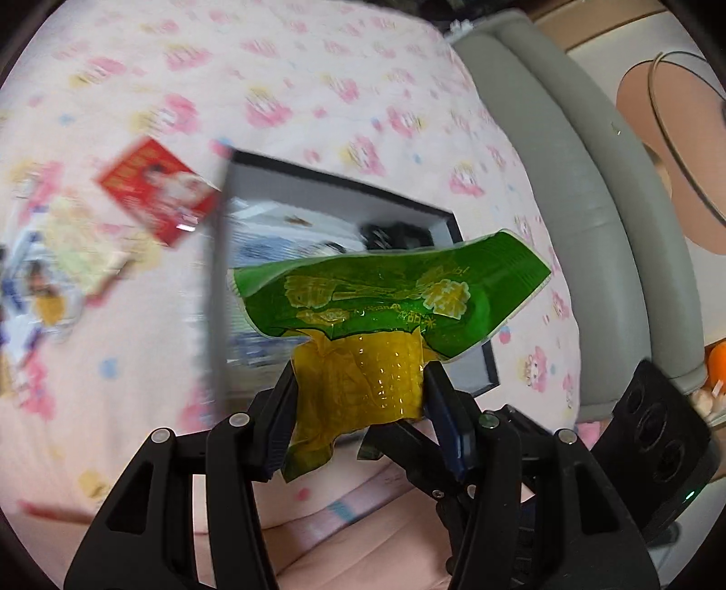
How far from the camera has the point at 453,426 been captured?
75 mm

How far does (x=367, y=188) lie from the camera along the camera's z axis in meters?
0.281

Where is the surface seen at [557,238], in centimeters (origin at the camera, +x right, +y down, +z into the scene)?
(53.3, -15.6, 60.6)

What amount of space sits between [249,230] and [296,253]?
54 mm

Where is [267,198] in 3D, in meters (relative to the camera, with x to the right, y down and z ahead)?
(-0.096, -0.101, 0.266)

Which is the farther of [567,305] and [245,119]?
[567,305]

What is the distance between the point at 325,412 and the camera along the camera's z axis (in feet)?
0.342

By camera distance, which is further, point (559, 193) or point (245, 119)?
point (559, 193)

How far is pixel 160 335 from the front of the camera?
0.663ft

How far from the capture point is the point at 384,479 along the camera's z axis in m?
0.291

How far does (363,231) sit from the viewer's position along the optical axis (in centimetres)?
35.0

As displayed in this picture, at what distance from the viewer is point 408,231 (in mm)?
367

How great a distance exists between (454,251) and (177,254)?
25.1 cm

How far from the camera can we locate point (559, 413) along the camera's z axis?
419 mm

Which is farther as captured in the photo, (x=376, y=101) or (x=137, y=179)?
(x=376, y=101)

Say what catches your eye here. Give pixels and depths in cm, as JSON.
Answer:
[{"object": "red packet", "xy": [154, 191], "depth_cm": 22.1}, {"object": "black box", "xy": [336, 179], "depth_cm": 26.0}, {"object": "pink flowered bedspread", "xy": [318, 82], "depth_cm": 41.5}, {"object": "grey padded headboard", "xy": [590, 204], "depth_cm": 55.1}]

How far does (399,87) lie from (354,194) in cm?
46.1

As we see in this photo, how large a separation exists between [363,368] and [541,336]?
487 mm
